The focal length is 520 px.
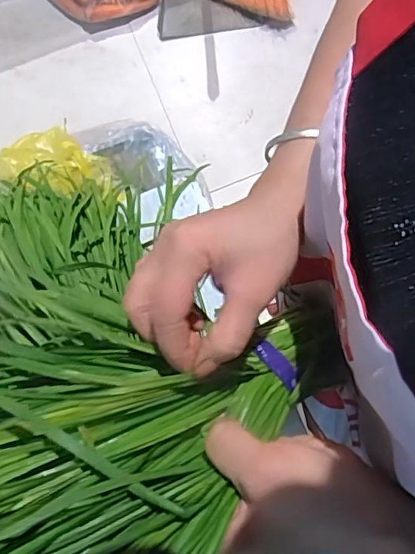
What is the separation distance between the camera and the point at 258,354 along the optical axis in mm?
330

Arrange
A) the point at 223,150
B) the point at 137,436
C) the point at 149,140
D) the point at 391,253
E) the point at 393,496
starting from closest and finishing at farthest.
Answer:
1. the point at 391,253
2. the point at 393,496
3. the point at 137,436
4. the point at 149,140
5. the point at 223,150

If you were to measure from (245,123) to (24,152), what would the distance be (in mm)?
663

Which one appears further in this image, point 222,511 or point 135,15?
point 135,15

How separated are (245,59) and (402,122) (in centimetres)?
144.8

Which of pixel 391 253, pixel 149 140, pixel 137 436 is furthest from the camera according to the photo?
pixel 149 140

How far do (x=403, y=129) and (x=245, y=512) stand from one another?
7.77 inches

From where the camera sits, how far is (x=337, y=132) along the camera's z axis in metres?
0.23

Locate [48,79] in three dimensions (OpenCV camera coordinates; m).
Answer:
(-0.467, -0.585, 1.533)

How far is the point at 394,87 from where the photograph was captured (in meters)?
0.21

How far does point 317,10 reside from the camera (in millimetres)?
1499

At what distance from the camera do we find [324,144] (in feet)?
0.81

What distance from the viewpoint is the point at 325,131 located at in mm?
246

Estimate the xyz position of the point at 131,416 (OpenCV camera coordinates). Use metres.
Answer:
(-0.042, 0.078, 0.313)

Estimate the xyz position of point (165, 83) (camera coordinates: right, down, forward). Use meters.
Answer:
(-0.125, -0.580, 1.524)

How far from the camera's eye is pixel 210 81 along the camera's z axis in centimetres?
151.1

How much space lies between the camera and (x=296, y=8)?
1487 mm

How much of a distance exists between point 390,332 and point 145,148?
3.415ft

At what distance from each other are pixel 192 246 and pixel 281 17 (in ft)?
4.70

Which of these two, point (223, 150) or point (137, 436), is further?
point (223, 150)

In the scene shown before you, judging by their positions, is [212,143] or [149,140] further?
[212,143]

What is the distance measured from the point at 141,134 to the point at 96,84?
45.9 centimetres

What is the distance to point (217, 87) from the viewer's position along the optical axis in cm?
151.7
